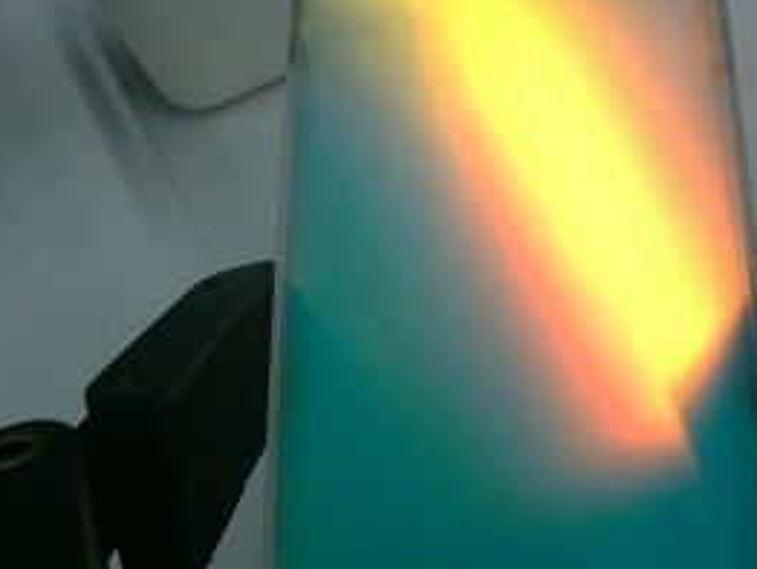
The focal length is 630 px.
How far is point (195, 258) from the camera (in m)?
0.25
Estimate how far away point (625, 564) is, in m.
0.07
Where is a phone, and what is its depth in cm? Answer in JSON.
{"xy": [524, 460], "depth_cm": 7.5}
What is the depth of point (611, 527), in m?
0.07
